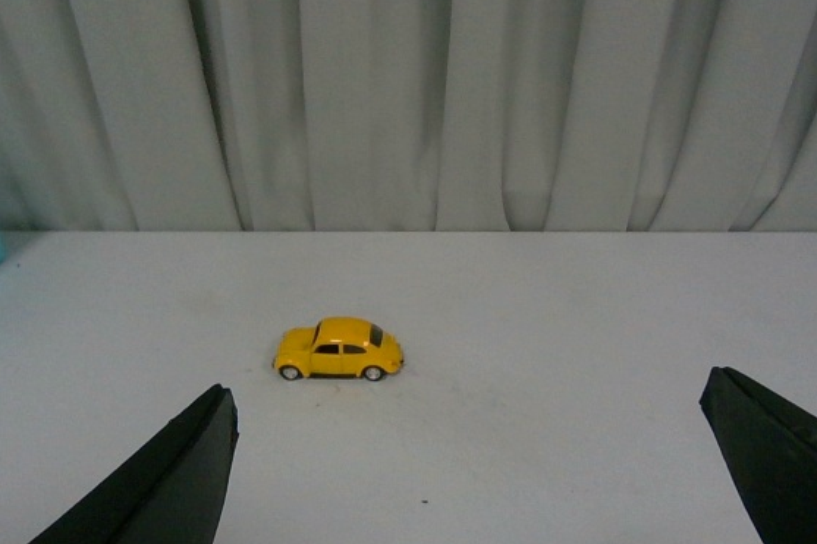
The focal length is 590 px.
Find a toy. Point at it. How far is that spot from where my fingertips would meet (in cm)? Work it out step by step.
Where the fingertips would meet: pixel (444, 388), depth: about 10.0 cm
Toy: pixel (346, 346), depth: about 45.8 cm
Forward = object depth - fingertip depth = 45.8 - 10.0 = 35.8 cm
Right of the fingertips: about -4.8 cm
Down from the fingertips: about 4.7 cm
Distance = sqrt(forward^2 + right^2 + down^2) = sqrt(35.8^2 + (-4.8)^2 + 4.7^2) = 36.4 cm
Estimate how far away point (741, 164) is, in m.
0.609
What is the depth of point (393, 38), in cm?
55.3
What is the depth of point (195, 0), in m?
0.554
